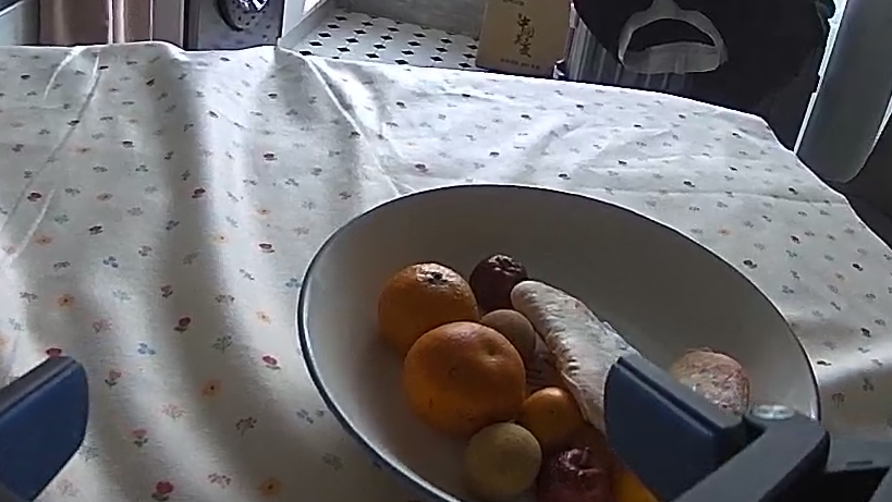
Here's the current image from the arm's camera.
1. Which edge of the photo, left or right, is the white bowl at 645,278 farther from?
left
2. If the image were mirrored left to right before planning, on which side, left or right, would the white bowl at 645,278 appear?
left
